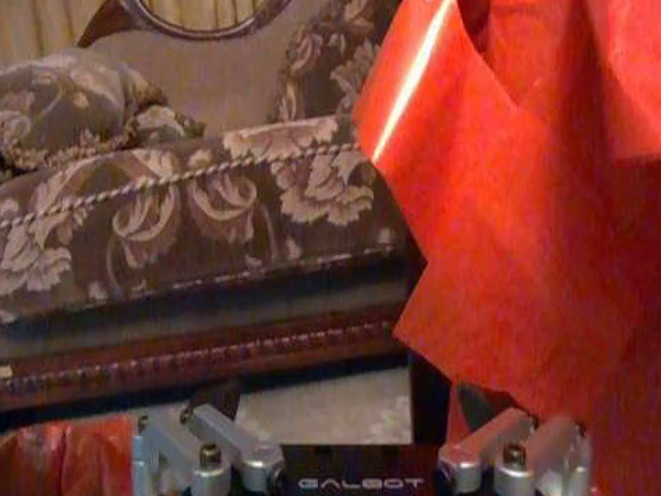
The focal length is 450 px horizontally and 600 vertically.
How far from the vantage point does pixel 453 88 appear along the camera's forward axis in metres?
0.209

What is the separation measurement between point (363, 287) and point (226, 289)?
30.6 centimetres

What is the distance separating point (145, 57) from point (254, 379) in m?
1.090

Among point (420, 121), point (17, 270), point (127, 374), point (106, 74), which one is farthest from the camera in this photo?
point (106, 74)

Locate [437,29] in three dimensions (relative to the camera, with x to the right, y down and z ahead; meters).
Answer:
(0.048, -0.074, 0.206)

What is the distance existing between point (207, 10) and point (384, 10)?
113.2 centimetres

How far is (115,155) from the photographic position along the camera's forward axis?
3.022 feet

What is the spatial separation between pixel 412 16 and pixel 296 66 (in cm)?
133.8

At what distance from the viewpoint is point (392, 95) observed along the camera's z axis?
0.690ft

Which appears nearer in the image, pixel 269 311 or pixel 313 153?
pixel 313 153

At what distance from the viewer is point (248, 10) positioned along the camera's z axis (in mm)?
2257

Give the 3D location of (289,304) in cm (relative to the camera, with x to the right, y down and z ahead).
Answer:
(-9.3, 9.5, 102.0)

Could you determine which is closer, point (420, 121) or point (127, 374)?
point (420, 121)

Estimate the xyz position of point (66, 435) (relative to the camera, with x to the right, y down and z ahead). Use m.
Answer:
(-0.336, 0.179, 0.567)

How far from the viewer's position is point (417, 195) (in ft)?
0.710

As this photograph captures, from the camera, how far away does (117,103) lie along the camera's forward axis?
1.197m

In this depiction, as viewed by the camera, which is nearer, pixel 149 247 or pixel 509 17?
pixel 509 17

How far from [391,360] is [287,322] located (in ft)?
0.959

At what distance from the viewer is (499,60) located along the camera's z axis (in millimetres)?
220

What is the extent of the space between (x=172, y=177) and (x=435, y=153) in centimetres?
76.5

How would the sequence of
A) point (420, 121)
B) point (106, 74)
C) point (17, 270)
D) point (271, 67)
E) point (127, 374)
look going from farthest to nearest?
point (271, 67), point (106, 74), point (127, 374), point (17, 270), point (420, 121)

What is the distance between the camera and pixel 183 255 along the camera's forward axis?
0.887 m

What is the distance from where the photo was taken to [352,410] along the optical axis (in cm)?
101.7
